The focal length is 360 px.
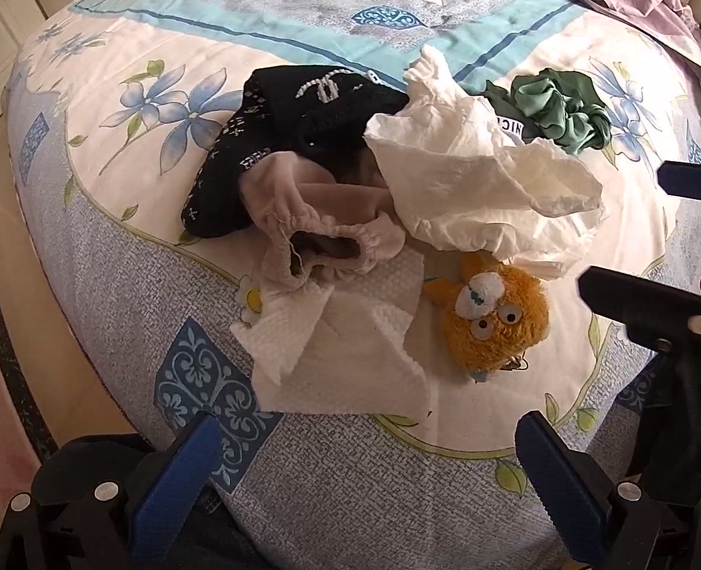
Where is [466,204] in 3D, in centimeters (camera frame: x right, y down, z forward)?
(5.4, -3.8, 16.1)

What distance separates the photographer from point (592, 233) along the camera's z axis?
0.194 metres

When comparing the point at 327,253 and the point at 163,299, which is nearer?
the point at 327,253

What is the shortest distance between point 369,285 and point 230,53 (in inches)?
12.70

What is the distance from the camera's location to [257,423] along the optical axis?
213 millimetres

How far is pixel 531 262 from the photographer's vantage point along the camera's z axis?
172 mm

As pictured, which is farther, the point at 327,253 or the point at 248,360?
the point at 248,360

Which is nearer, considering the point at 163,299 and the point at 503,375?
the point at 503,375

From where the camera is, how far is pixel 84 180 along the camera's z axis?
279 mm

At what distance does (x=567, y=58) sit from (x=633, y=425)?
0.415m

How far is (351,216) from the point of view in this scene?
0.611 ft

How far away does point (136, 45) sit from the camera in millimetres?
374

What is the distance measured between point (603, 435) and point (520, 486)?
13.7 centimetres

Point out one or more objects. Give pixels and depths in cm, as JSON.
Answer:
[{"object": "flat white embossed paper towel", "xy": [347, 360], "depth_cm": 19.3}, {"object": "black printed knit garment", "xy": [300, 127], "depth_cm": 19.4}, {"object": "beige elastic-cuffed garment", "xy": [312, 232], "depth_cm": 16.9}, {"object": "orange plush toy", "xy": [493, 319], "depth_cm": 15.8}, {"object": "flower-print bed", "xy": [370, 500], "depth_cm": 18.6}]

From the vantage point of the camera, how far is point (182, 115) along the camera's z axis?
28.9cm

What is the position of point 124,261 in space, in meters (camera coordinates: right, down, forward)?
(-0.185, -0.023, 0.252)

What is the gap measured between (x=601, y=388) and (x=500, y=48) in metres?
0.368

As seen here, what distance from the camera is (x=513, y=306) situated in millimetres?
155
